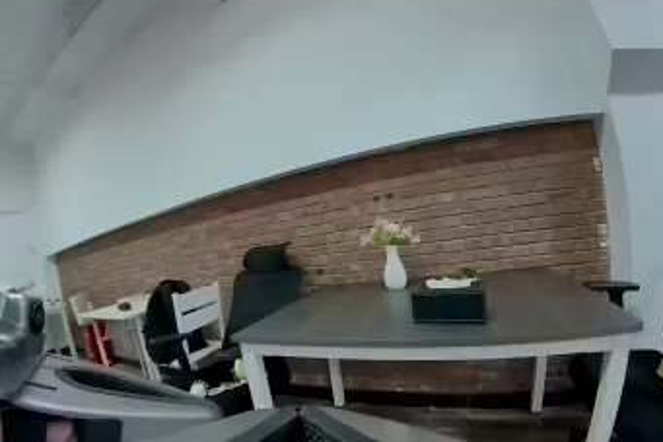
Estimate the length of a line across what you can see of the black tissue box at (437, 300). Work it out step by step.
Physical size ≈ 20.6 cm
Edge pixels: (411, 300), (485, 300)
Size in pixels = 485 - 411 = 74 px
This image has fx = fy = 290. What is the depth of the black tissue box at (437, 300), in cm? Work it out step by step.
Distance = focal length · physical size / size in pixels = 290 · 20.6 / 74 = 80.7 cm
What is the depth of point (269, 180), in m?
1.661
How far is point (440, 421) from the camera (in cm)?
135.1
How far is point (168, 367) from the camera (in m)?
1.581
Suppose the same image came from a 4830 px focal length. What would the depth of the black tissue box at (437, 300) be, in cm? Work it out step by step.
Distance = focal length · physical size / size in pixels = 4830 · 20.6 / 74 = 1344.6 cm
